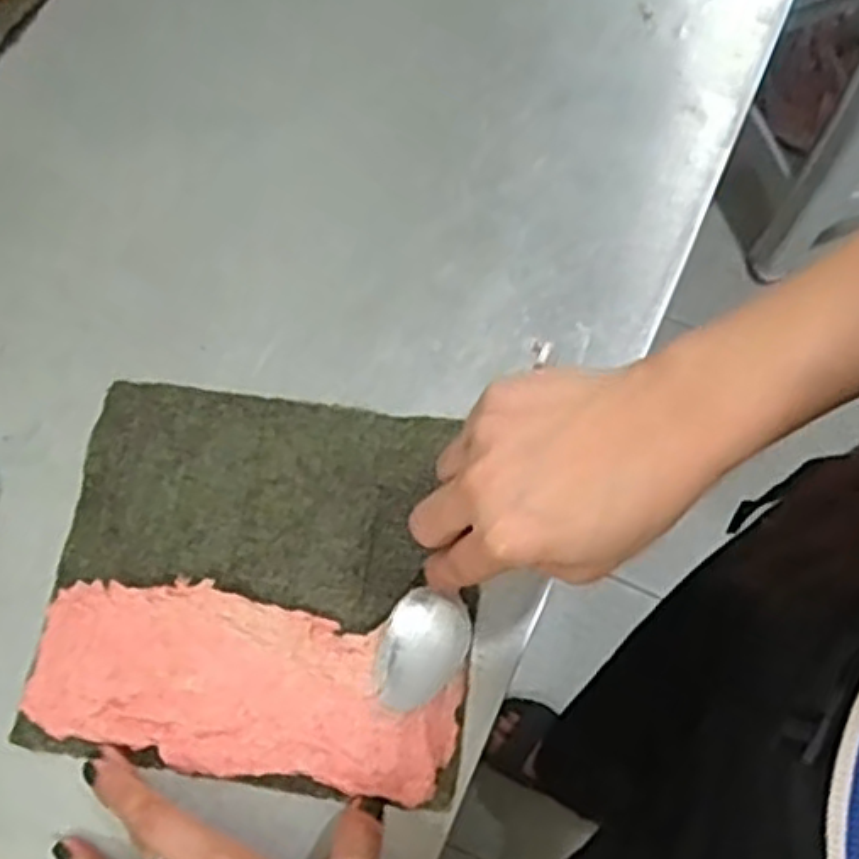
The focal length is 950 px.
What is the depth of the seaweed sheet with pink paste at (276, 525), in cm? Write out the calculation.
Endpoints: (73, 510), (418, 554)
Physical span ≈ 16.0 cm
Apparent span = √((418 − 73)² + (554 − 510)²) = 348 px
Depth = focal length × physical span / apparent span = 950 × 16.0 / 348 = 43.7 cm
